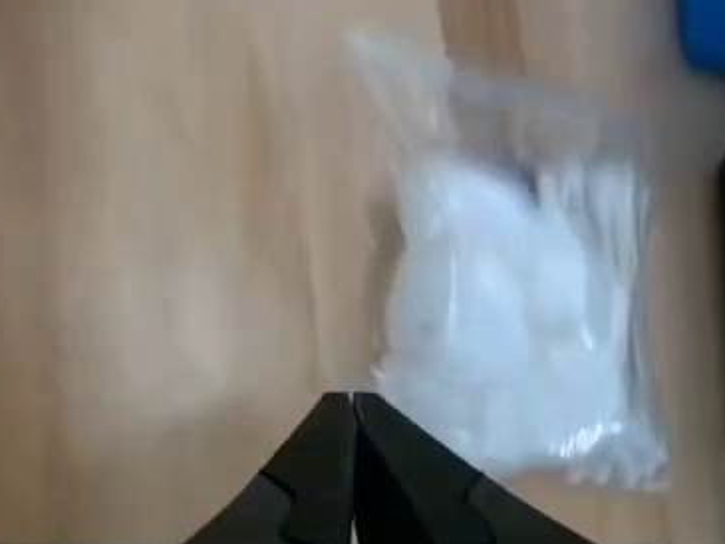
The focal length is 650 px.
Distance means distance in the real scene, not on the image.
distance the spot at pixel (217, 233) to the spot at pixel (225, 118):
0.025 meters
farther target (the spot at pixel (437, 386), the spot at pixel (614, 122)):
the spot at pixel (614, 122)
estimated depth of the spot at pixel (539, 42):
0.184 meters
